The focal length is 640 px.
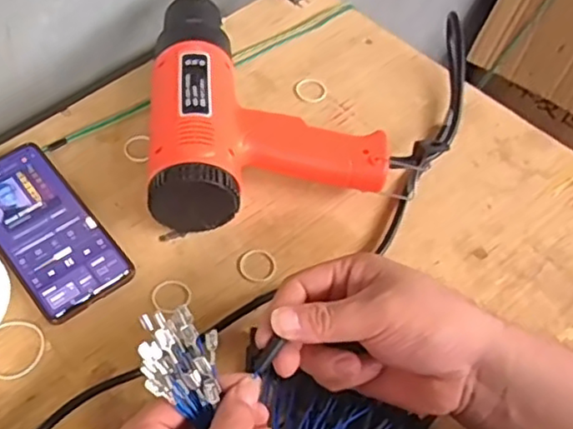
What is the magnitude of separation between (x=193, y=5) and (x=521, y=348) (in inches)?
15.87

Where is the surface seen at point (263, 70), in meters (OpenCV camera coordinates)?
(-0.026, -0.138, 0.640)

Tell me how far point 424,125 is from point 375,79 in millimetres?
65

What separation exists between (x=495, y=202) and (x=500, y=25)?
2.779ft

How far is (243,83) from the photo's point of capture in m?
0.63

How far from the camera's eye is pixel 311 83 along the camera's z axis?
63.0 centimetres

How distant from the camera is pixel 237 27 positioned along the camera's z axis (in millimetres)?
680

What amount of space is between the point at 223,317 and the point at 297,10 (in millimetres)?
368

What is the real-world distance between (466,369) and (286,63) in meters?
0.38

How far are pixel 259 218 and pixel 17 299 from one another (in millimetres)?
204

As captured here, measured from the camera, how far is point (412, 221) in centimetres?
53.9

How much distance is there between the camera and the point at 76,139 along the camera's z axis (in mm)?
561

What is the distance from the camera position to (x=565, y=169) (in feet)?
1.96

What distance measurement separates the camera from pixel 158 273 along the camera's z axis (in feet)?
1.59

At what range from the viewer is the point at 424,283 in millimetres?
386

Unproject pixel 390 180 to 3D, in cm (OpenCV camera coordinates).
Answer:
(8.3, -2.7, 55.3)

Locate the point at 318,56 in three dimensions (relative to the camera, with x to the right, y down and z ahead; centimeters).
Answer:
(2.7, -15.4, 65.8)

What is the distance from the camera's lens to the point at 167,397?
349mm
